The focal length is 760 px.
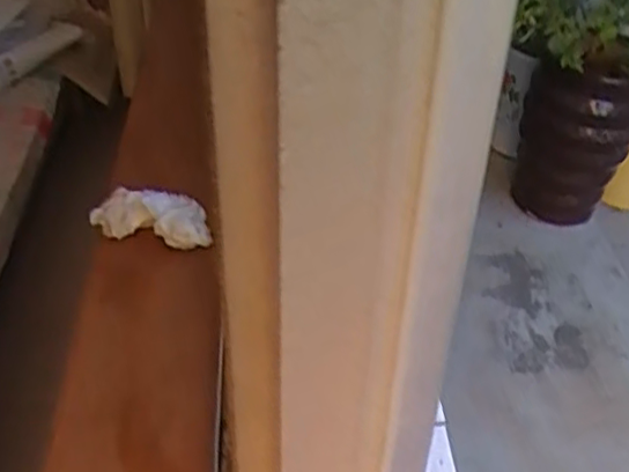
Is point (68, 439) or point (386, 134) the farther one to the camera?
point (68, 439)

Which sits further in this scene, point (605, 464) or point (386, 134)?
point (605, 464)

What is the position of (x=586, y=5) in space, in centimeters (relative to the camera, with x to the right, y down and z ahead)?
(70.2, -59.5, 192.9)

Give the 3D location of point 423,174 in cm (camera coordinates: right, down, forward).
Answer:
(1.4, -0.8, 9.4)

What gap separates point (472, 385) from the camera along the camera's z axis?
1599 mm

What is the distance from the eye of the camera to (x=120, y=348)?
60.0cm

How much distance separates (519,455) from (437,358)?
1.463 m

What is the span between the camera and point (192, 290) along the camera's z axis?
0.605 m

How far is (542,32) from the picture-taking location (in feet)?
5.845

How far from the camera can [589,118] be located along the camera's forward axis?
1.897 metres

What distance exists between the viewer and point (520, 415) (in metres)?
1.583

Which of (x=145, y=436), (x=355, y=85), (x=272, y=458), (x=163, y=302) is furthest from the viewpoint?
(x=163, y=302)

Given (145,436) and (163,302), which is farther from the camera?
(163,302)

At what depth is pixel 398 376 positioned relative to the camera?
0.115m

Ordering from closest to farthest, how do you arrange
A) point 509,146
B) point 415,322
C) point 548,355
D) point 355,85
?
1. point 355,85
2. point 415,322
3. point 548,355
4. point 509,146

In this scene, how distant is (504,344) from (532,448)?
290 millimetres

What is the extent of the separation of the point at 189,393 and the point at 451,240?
18.84 inches

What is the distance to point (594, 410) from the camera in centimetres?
163.4

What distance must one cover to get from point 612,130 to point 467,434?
94.0 centimetres

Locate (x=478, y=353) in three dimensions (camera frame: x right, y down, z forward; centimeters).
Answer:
(36.9, 26.5, 169.8)

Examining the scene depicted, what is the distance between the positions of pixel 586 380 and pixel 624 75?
2.469 feet

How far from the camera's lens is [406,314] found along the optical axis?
107 mm

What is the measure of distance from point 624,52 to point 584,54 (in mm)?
133
